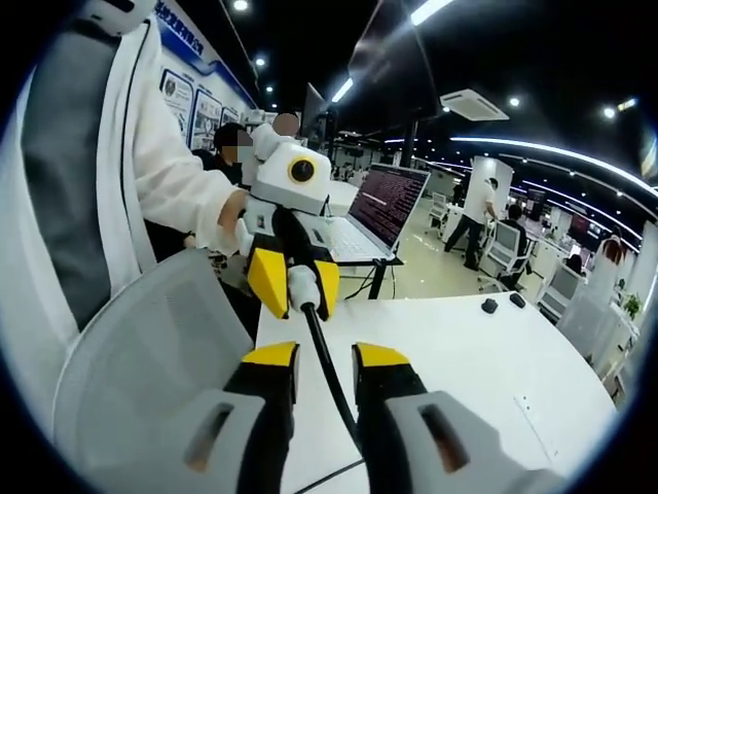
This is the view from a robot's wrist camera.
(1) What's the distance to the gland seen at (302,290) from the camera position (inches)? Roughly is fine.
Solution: 5 inches.
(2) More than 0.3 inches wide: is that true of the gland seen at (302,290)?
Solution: Yes.
